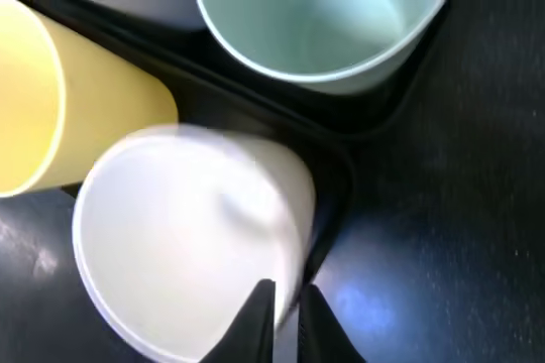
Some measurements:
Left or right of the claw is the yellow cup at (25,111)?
Left.

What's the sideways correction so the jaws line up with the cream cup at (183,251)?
Left: 39 mm.

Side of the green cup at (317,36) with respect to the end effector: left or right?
Right.

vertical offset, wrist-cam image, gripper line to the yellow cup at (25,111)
Up: 32 mm.

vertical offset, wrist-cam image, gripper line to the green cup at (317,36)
Up: 61 mm.

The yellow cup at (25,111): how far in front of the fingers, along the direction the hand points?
~73 mm.

